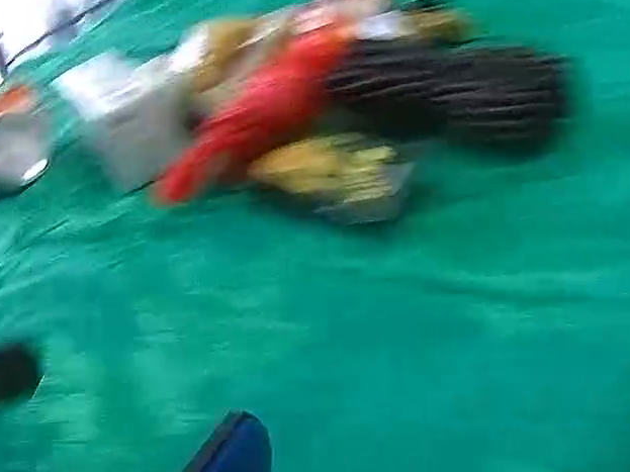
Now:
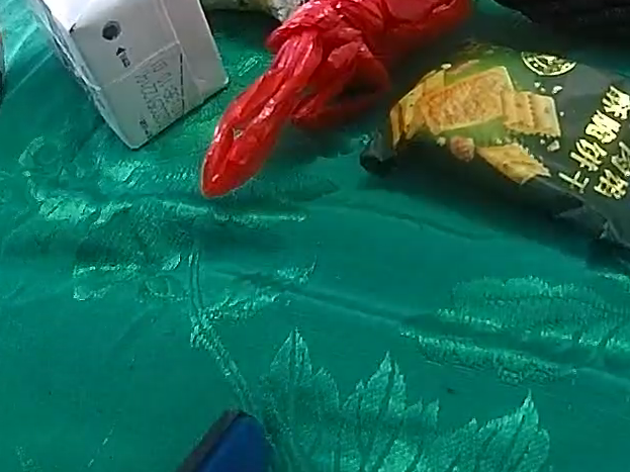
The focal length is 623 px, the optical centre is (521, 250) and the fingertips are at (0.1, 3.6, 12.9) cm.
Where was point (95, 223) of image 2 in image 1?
[100, 226]
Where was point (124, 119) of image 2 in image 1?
[123, 174]
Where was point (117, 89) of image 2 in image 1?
[121, 157]
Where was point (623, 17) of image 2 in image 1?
[400, 112]
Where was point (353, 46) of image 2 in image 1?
[242, 133]
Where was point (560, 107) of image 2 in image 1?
[348, 159]
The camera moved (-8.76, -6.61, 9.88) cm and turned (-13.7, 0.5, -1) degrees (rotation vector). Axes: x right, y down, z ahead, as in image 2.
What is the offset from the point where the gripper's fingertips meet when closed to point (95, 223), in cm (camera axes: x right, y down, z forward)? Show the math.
In image 1: (100, 226)
Lens distortion: large, but it has little effect on this depth
Corrected for the turn = (100, 226) rotated by (13.7, -0.5, 1) degrees = (76, 64)
Disparity in y = 64 − 223 = -159 px
Pixels from centre = 64 − 250 = -186 px
Depth = (focal length × move down − pixels from centre × move ahead) / disparity = (623 × (-6.61) − (-186) × 9.88) / (-159) = (-4118.03 − (-1837.68)) / (-159) = -2280.35 / (-159) = 14.3 cm
Right of the camera ≈ -11.8 cm
Down from the camera ≈ -0.7 cm
From the fingertips = (right, down, depth) − fingertips = (-11.8, -0.7, 14.3) − (0.1, 3.6, 12.9) = (-11.9, -4.3, 1.4) cm
Between the fingers? no
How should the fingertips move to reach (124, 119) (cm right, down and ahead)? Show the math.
In image 1: (123, 174)
Lens distortion: large, but it has little effect on this depth
Corrected for the turn = (123, 174) rotated by (13.7, -0.5, 1) degrees = (93, 6)
Disparity in y = 6 − 119 = -113 px
Pixels from centre = 6 − 250 = -244 px
Depth = (focal length × move down − pixels from centre × move ahead) / disparity = (623 × (-6.61) − (-244) × 9.88) / (-113) = (-4118.03 − (-2410.72)) / (-113) = -1707.31 / (-113) = 15.1 cm
Right of the camera ≈ -11.5 cm
Down from the camera ≈ -3.8 cm
From the fingertips = (right, down, depth) − fingertips = (-11.5, -3.8, 15.1) − (0.1, 3.6, 12.9) = (-11.6, -7.4, 2.2) cm
Between the fingers? no
